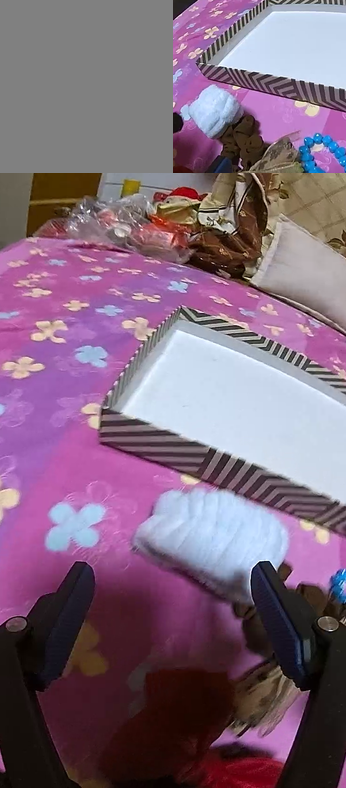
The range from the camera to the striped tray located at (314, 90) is 18.6 centimeters.
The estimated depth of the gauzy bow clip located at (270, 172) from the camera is 14.3 centimeters.
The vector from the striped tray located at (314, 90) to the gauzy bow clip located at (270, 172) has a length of 9.1 centimeters.
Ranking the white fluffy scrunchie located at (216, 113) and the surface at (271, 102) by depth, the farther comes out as the surface at (271, 102).
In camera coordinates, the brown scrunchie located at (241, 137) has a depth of 19.5 centimeters.
